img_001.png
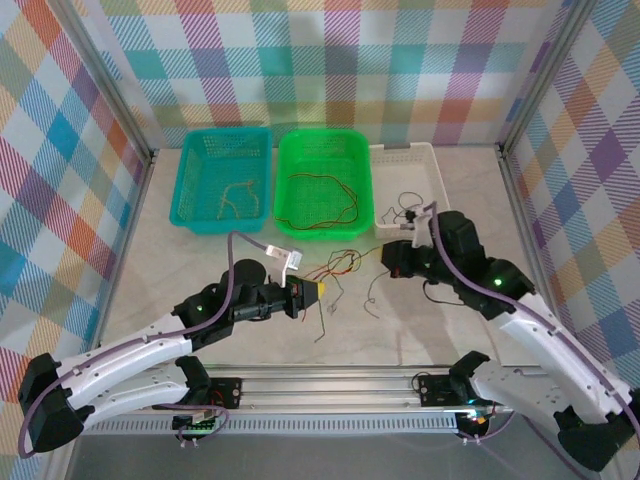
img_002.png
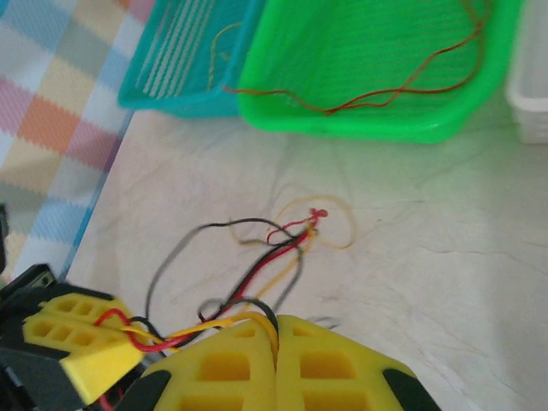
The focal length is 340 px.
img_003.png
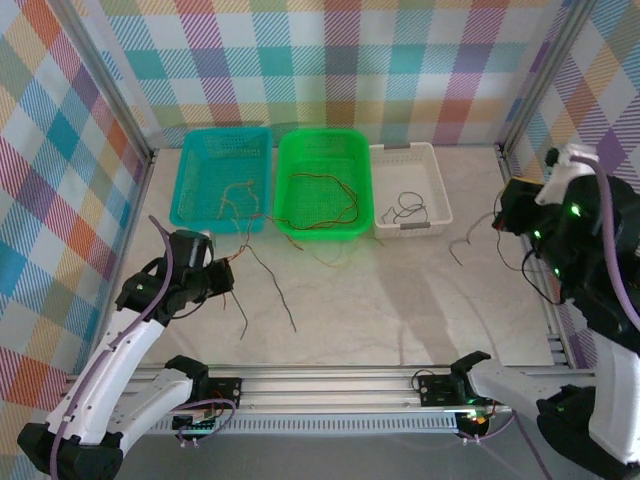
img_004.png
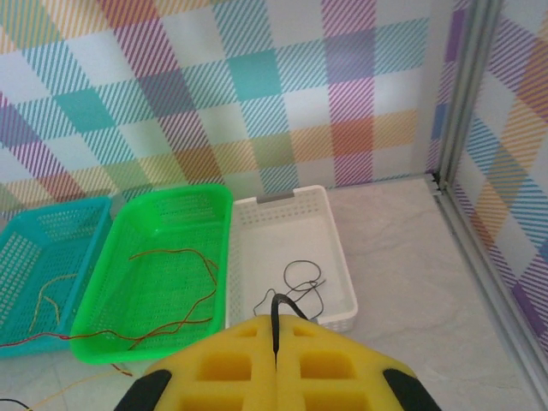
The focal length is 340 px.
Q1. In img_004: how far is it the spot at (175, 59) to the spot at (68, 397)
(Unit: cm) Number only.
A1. 62.6

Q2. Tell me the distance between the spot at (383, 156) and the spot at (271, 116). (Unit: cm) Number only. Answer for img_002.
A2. 13.0

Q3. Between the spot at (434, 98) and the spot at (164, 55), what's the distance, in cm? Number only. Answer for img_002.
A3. 46.3

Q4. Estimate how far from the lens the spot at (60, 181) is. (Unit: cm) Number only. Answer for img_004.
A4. 80.4

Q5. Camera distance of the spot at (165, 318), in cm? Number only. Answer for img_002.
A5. 48.5

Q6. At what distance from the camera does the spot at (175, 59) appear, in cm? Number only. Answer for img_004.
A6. 60.1

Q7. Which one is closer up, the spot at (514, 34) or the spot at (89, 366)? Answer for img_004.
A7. spot at (514, 34)

